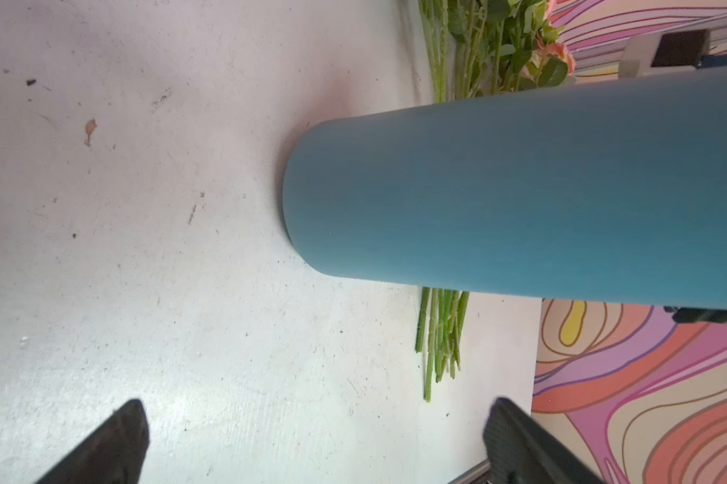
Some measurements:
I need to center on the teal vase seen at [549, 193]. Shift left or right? Right!
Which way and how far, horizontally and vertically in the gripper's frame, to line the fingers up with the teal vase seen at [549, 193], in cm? Go 8.2 cm to the right and 3.9 cm up.
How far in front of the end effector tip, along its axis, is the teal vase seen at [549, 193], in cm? 5.3 cm or so.
